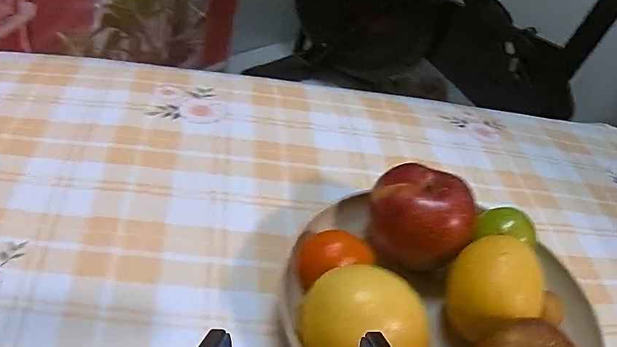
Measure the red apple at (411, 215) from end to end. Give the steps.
Actual size ≈ 6.2 cm
Endpoints: (369, 202), (473, 234)
Size in pixels = sqrt((473 - 369)^2 + (234 - 202)^2) = 109 px
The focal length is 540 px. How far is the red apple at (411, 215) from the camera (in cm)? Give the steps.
Distance from the camera = focal length * actual size / size in pixels = 540 * 6.2 / 109 = 30.7 cm
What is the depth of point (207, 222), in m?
0.333
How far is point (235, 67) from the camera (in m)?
1.535
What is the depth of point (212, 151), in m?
0.390
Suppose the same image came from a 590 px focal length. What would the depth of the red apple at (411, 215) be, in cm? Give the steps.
Distance from the camera = focal length * actual size / size in pixels = 590 * 6.2 / 109 = 33.6 cm
